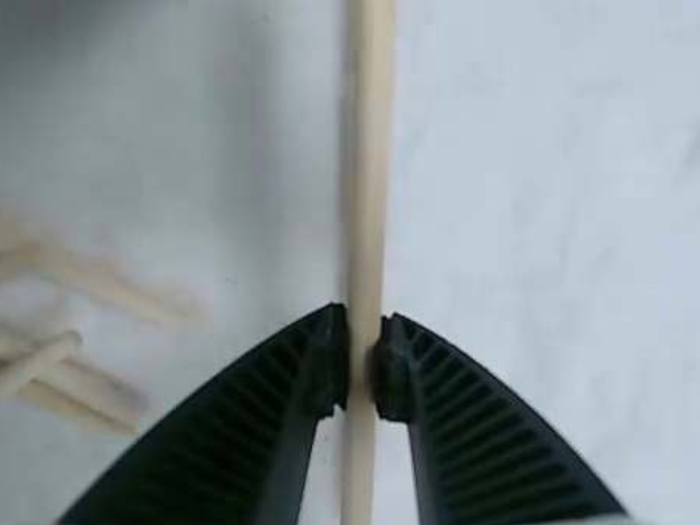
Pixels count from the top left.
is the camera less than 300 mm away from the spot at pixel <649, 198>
yes
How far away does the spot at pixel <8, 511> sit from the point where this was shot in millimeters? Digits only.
167
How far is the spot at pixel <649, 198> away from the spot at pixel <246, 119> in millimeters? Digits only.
84
